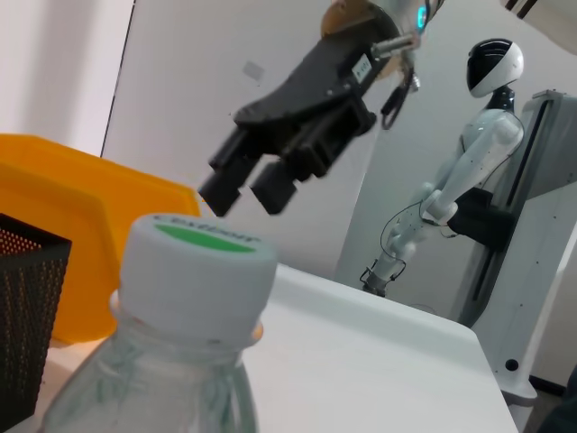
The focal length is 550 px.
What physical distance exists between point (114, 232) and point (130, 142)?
0.496 meters

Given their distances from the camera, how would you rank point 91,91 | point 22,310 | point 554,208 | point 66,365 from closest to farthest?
point 22,310 < point 66,365 < point 91,91 < point 554,208

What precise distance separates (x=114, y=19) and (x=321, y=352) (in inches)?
21.55

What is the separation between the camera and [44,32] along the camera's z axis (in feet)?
2.107

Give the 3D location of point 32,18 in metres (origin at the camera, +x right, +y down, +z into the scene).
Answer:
(-0.277, -0.222, 0.615)

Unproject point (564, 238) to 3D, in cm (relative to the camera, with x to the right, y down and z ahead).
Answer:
(92.8, 6.5, 182.6)

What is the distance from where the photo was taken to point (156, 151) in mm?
844

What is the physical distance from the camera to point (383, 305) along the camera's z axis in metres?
0.736

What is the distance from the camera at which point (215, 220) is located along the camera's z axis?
851 millimetres

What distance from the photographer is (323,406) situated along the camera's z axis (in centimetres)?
42.9

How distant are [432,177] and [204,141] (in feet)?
6.134

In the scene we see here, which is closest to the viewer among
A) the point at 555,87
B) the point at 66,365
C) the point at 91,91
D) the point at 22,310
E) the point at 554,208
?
the point at 22,310

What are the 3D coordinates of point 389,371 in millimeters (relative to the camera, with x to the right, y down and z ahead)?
(103, 146, 530)

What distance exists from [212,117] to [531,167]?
1400 millimetres

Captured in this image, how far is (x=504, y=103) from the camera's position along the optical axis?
1.906 metres

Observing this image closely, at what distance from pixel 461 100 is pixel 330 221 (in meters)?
1.847

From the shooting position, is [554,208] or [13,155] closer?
[13,155]

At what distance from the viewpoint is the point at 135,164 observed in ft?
2.787

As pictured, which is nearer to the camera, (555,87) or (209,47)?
(209,47)

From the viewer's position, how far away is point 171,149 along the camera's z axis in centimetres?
84.2

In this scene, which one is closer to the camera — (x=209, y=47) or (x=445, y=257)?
(x=209, y=47)

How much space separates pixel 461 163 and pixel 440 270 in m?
0.785

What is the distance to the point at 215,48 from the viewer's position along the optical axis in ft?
2.663
